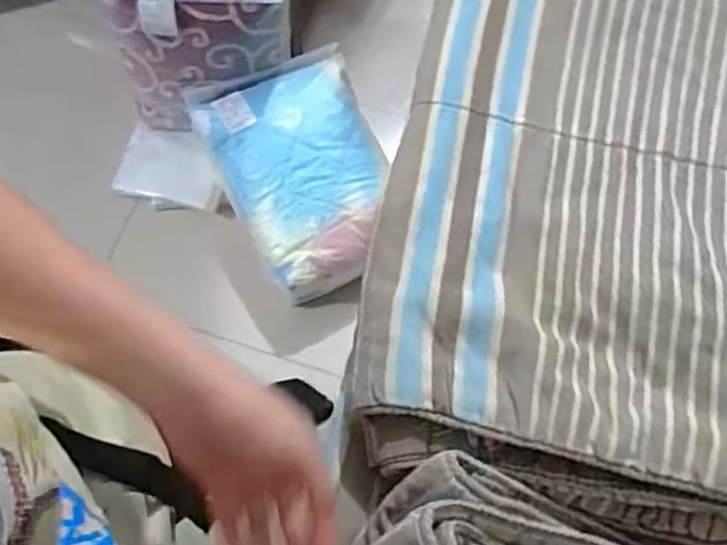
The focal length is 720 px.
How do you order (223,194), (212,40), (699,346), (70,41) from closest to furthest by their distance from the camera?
1. (699,346)
2. (212,40)
3. (223,194)
4. (70,41)

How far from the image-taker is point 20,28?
1.775 metres

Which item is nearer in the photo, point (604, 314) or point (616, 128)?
point (604, 314)

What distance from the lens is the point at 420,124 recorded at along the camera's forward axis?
57.9 centimetres

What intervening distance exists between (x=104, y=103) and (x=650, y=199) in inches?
65.94

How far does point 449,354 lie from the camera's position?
0.484 metres

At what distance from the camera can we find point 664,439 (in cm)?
47.1

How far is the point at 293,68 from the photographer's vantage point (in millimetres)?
1404

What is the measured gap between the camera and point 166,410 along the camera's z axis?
0.412m

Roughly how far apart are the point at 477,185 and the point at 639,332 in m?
0.161

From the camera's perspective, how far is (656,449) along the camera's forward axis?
0.466 m

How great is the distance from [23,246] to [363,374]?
227 mm

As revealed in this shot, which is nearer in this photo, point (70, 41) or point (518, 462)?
point (518, 462)

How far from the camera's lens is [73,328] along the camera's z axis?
391 mm

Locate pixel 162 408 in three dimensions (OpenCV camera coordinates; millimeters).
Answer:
(-116, 78, 413)

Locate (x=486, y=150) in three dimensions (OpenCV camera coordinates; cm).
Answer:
(9.7, -9.8, 57.4)

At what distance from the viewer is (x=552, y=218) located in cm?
55.6

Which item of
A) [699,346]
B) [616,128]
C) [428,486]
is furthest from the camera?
[616,128]

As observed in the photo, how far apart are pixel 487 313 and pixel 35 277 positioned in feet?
0.945

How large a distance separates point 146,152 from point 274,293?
0.407m

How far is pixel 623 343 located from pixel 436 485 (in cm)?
17.3

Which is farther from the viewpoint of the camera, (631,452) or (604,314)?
(604,314)

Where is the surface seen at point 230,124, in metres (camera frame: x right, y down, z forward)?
(-0.253, -0.281, 1.355)
